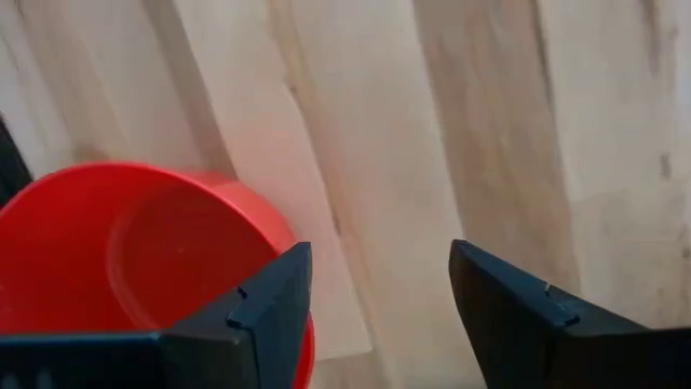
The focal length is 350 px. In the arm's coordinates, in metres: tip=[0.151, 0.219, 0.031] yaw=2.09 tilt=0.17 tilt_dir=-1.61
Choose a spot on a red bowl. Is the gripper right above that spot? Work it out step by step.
Red bowl: at (129, 249)
Spot straight below the gripper: (391, 213)
Error right in the image ≈ -0.125 m
Error up in the image ≈ -0.022 m
Image right, in the arm's axes = (cos(yaw), sin(yaw)) = (cos(2.09), sin(2.09)) = (-0.496, 0.868)
Image up, in the arm's axes = (-sin(yaw), cos(yaw)) = (-0.868, -0.496)
Move = error right × image right + error up × image up = -0.125 × (-0.496, 0.868) + (-0.022) × (-0.868, -0.496) = (0.081, -0.098) m
New position = tip + move = (0.151, 0.219) + (0.081, -0.098) = (0.232, 0.121) m
Length of the move = √(0.081² + (-0.098)²) = 0.127 m
Lined up (within 0.02 m)? 0.127 ≥ 0.02, so no
